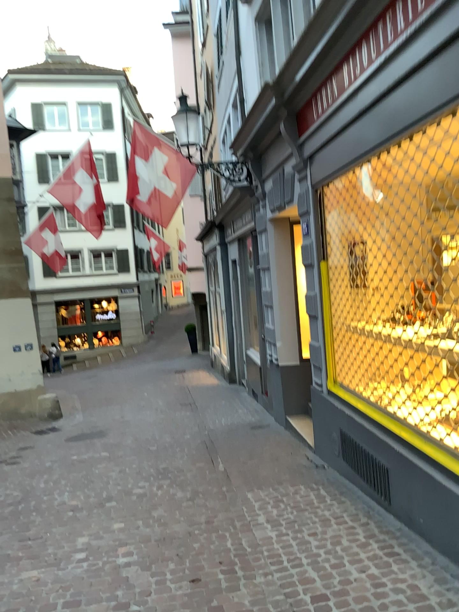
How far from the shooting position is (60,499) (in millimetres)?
4965

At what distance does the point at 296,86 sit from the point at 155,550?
4039mm

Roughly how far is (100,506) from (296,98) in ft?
13.8

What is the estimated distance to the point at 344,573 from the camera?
307 cm

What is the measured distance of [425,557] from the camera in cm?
314

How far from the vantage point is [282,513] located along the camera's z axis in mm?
4117

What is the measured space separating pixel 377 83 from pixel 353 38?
474 millimetres

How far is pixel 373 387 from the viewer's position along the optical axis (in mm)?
4504

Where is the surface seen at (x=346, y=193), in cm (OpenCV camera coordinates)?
(104, -93, 448)

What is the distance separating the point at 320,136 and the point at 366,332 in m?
1.79

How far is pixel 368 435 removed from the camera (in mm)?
4133

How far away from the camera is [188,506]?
4469 mm

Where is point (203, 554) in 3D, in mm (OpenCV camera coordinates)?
(-175, 1769, 3533)

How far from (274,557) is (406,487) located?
1.01 metres

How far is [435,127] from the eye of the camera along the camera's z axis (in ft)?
10.0

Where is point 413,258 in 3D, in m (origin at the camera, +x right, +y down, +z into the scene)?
(1.26, -0.28, 3.48)

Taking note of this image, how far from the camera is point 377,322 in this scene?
427cm

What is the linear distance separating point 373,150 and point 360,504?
278cm
